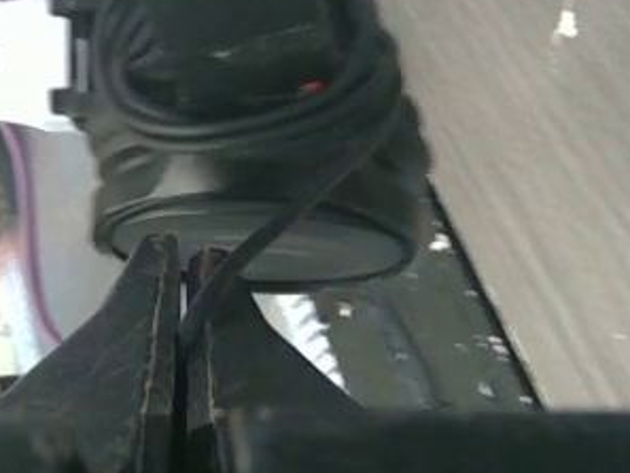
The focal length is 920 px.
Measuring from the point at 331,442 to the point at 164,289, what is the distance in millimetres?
85

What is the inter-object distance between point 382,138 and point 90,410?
94 mm

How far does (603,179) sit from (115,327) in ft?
1.043

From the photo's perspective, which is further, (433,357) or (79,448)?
(433,357)

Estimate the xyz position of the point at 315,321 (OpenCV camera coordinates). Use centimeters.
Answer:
(-0.2, 4.6, 52.1)

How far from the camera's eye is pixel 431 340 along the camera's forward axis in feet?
1.505

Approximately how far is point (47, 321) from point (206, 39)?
0.715 meters

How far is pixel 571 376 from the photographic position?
402 mm

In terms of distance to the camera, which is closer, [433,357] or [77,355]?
[77,355]

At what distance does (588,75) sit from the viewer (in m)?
0.391

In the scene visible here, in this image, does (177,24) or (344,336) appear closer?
(177,24)

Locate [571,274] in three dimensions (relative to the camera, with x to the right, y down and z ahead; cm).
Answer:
(10.5, 1.5, 40.1)

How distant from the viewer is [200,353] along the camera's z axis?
0.319ft

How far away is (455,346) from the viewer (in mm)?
448

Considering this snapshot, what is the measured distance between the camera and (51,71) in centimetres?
41.2

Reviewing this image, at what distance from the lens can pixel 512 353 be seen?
1.399ft

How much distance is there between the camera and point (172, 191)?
15.6 centimetres
